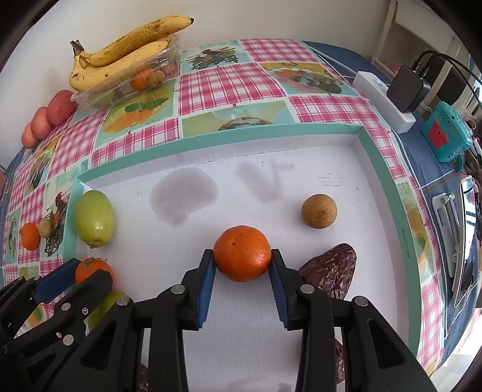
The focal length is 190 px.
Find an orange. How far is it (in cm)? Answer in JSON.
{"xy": [241, 252], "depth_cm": 10.0}
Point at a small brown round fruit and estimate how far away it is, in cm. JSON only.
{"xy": [318, 210], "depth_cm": 11.6}
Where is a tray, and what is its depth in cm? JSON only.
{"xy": [255, 176], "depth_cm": 15.0}
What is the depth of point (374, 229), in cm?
12.9
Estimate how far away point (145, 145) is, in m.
0.165
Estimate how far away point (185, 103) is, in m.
0.181
